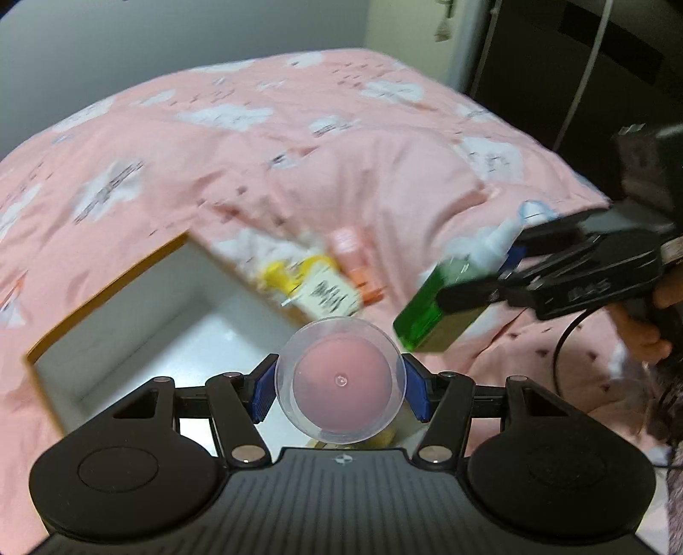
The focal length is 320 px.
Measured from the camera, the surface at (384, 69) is 94.5 cm away.
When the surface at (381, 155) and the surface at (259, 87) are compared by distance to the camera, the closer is the surface at (381, 155).
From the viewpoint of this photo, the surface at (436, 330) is 21.5 cm away.
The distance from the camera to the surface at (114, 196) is 45.1 cm.
